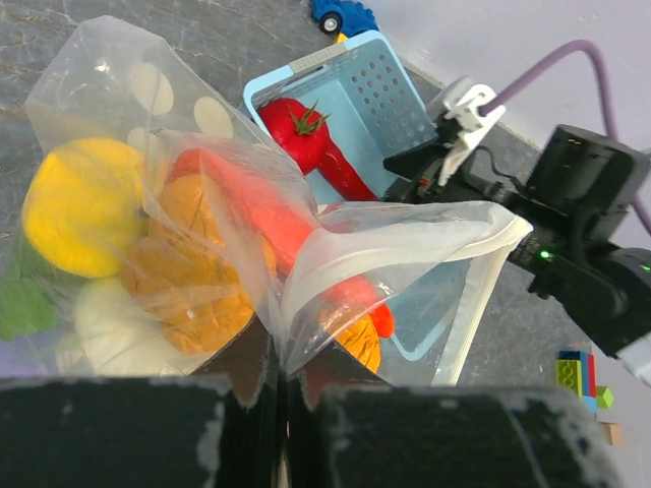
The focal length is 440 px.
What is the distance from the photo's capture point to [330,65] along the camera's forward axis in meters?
0.468

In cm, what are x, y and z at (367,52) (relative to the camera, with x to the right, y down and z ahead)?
(4.6, -21.6, 49.9)

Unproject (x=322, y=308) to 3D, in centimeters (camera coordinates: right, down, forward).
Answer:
(-0.1, 1.4, 9.6)

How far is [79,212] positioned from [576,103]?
2.470ft

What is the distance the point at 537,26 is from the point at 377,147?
0.865ft

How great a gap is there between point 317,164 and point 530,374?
45.9 cm

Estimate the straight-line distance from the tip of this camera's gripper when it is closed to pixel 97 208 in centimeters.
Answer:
10.5

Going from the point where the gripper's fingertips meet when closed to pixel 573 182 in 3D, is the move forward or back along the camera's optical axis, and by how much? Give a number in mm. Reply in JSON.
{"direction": "forward", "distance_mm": 195}

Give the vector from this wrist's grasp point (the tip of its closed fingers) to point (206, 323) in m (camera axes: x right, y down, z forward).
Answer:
(-0.031, 0.011, 0.013)

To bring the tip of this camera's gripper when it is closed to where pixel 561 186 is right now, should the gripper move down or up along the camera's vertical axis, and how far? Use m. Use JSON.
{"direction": "up", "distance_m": 0.063}

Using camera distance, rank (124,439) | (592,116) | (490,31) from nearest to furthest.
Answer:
(124,439)
(490,31)
(592,116)

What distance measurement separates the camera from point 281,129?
404mm

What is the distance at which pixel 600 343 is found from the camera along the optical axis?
1.096ft

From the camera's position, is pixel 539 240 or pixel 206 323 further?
pixel 539 240

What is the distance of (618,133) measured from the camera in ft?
2.549

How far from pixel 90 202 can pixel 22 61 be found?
252 mm

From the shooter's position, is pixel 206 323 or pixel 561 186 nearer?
pixel 206 323

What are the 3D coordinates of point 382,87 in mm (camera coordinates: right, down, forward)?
(65, -181, 514)

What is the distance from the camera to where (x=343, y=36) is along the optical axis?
1.822 ft

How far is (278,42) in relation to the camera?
0.508 metres

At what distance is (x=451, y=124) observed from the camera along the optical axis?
0.346 m

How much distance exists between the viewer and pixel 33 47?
35.2cm

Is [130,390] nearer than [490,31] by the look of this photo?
Yes

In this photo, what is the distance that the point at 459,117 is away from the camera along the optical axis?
34.0 cm

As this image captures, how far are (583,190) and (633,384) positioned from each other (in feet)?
1.819

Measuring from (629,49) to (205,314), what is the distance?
0.694 metres

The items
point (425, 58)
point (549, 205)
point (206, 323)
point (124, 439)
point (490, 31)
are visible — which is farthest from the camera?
point (425, 58)
